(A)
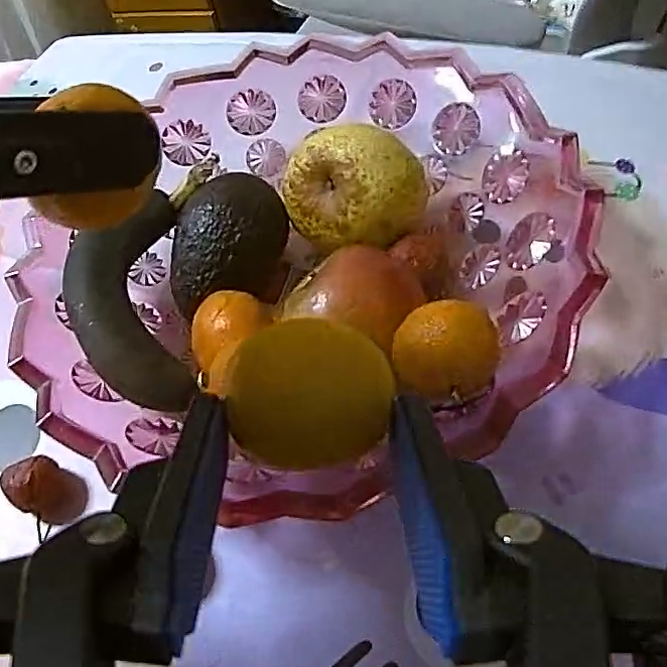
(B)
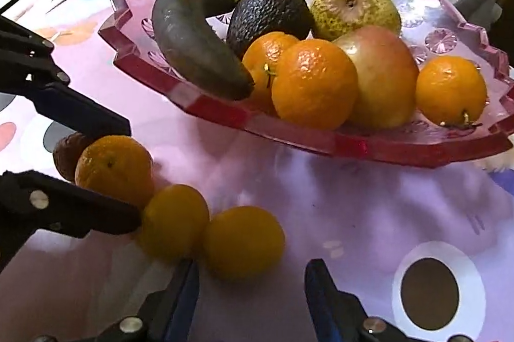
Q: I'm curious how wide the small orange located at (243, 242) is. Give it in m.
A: Somewhere near 0.034 m.
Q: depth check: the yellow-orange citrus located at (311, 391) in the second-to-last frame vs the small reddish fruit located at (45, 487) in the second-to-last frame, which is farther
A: The small reddish fruit is further away.
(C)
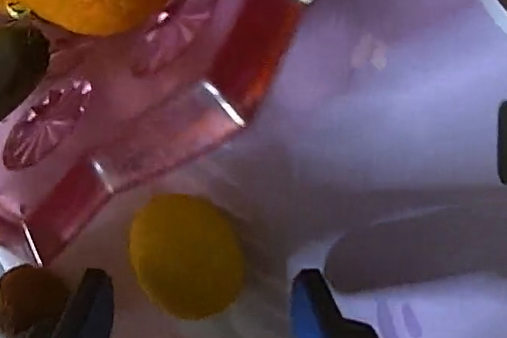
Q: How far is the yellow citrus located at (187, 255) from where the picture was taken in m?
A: About 0.123 m.
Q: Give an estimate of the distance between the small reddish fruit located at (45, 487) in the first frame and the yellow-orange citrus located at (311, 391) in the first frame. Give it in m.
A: It comes to 0.211 m.
